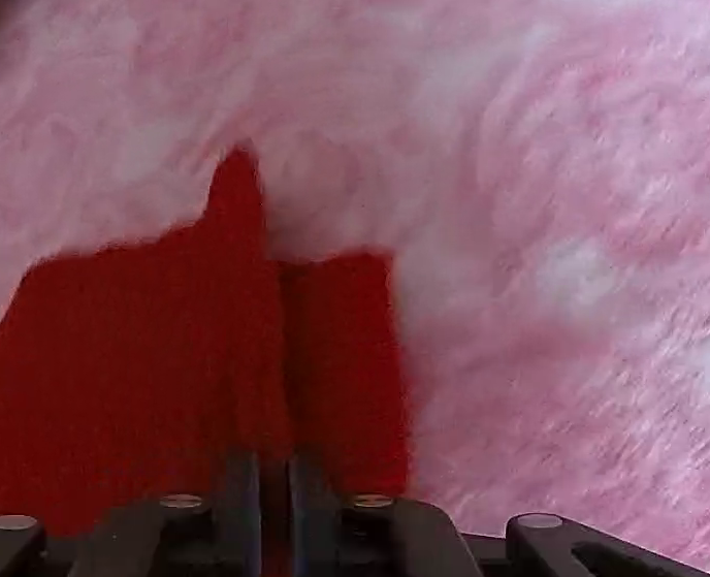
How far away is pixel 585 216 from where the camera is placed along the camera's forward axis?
0.217m

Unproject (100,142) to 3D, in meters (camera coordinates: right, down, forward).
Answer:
(-0.122, -0.071, 0.354)

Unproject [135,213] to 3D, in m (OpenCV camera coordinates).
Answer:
(-0.092, -0.032, 0.315)

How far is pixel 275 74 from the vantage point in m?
0.318

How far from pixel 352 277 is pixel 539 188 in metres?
0.067

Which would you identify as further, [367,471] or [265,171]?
[265,171]

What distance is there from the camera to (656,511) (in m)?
0.167

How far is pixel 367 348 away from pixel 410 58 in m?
0.137

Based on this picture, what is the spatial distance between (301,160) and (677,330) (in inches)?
5.96

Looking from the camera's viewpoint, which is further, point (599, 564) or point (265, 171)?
point (265, 171)

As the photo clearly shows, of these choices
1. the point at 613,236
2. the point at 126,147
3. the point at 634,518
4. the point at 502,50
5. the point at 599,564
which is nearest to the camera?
the point at 599,564

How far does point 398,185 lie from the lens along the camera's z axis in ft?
0.841

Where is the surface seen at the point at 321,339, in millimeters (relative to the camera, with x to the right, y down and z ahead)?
(-8, 13, 196)

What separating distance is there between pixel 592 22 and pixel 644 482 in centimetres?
16.2

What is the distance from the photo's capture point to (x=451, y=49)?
0.910ft

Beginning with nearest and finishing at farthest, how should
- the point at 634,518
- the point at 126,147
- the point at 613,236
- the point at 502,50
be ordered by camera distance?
the point at 634,518, the point at 613,236, the point at 502,50, the point at 126,147

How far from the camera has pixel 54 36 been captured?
0.436 meters

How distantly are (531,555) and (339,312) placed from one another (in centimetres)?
12.2

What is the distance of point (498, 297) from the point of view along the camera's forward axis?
21.7cm

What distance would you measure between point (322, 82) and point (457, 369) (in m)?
0.144

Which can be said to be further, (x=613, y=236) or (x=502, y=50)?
(x=502, y=50)

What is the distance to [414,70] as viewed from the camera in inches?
11.05

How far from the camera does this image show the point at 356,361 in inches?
7.61
